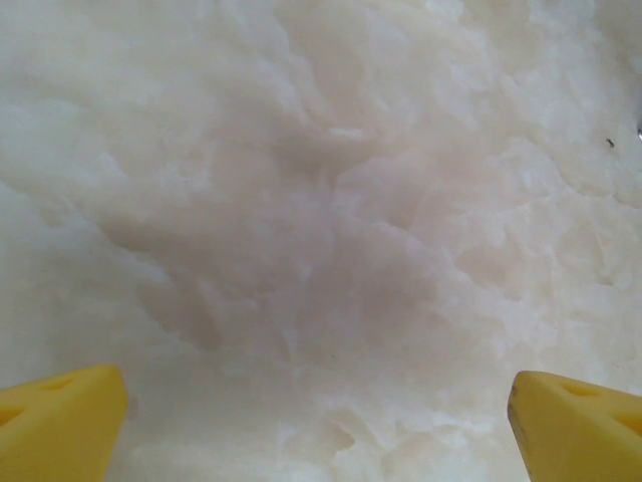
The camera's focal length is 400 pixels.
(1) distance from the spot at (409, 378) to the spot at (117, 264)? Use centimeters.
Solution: 10.5 centimeters
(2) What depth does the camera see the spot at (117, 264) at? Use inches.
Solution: 4.6 inches
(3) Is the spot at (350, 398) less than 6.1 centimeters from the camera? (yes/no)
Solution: No
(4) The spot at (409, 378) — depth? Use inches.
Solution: 5.6 inches
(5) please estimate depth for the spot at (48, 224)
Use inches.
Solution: 4.5 inches
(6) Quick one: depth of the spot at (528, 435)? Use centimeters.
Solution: 8.7 centimeters
